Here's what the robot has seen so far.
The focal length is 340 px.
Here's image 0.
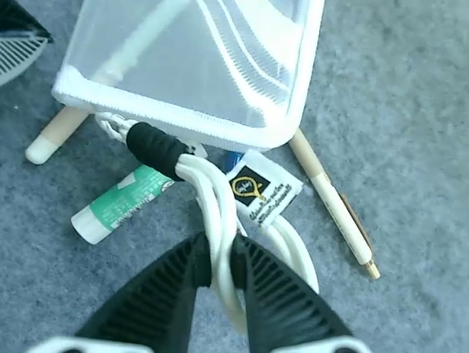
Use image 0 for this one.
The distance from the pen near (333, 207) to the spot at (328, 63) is four inches.
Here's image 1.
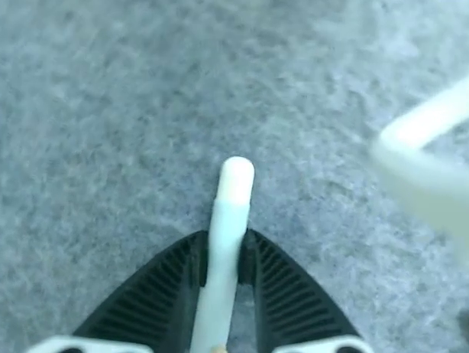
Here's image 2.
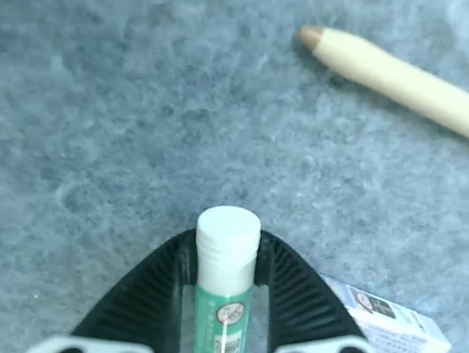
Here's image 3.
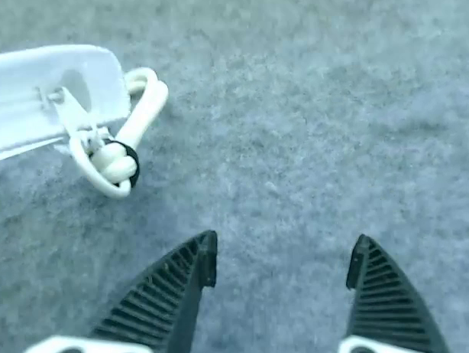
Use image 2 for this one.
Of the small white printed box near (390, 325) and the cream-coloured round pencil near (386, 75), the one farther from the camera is the small white printed box.
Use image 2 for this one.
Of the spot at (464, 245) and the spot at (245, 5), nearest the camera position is the spot at (245, 5).
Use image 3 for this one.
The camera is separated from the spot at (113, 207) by seven inches.
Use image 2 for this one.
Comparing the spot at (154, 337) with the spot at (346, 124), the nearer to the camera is the spot at (154, 337).
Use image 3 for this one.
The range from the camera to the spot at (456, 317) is five inches.
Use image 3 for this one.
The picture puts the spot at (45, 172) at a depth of eight inches.
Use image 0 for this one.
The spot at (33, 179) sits eight inches from the camera.
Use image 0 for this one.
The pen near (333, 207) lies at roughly nine inches from the camera.
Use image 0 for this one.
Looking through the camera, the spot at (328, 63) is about nine inches away.
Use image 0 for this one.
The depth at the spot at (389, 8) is ten inches.
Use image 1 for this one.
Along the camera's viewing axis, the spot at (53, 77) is five inches out.
